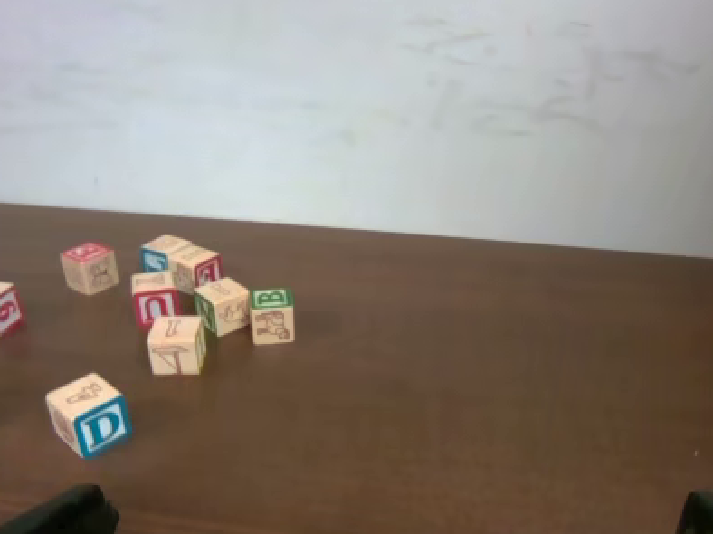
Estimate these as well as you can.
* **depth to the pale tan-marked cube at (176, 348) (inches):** 15.0
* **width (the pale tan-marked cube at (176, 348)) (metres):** 0.035
